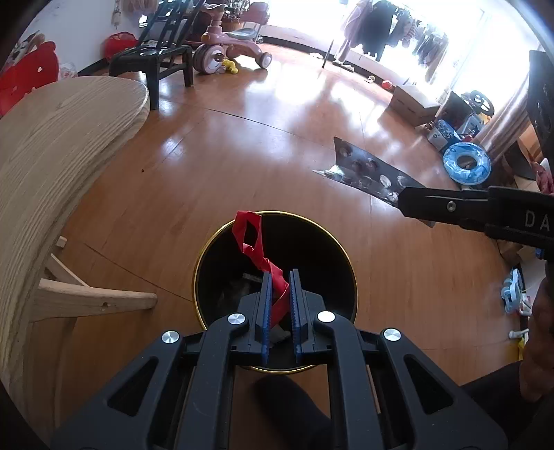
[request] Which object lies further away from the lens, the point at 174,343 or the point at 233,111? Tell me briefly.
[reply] It would be the point at 233,111.
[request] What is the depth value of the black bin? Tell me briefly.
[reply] I'd estimate 29.5 centimeters.
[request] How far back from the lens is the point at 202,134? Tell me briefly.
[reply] I'd estimate 76.1 centimeters.
